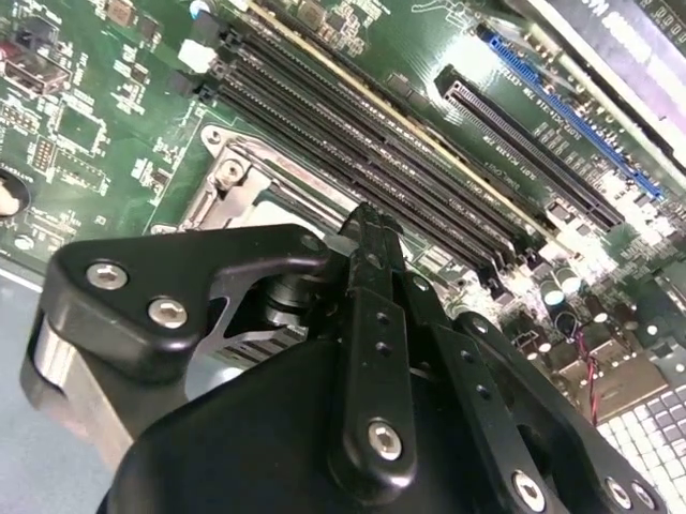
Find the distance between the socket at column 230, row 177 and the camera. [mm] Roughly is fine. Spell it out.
One hundred sixty-six millimetres.

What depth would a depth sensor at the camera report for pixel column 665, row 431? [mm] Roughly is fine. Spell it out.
One hundred seventy-three millimetres.

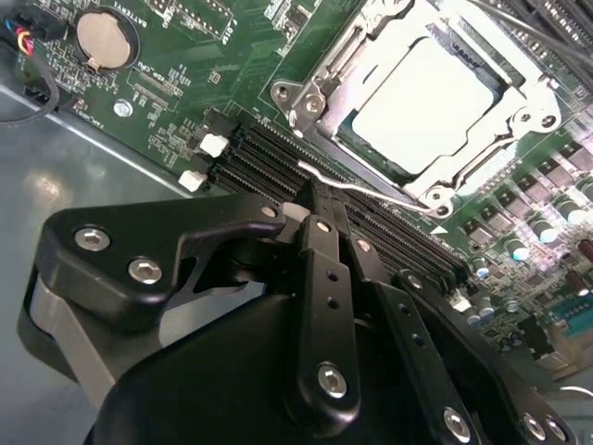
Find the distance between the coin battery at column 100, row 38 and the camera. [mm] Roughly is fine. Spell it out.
One hundred thirty-six millimetres.

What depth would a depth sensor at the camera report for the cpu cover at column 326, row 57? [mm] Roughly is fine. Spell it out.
One hundred thirty-six millimetres.

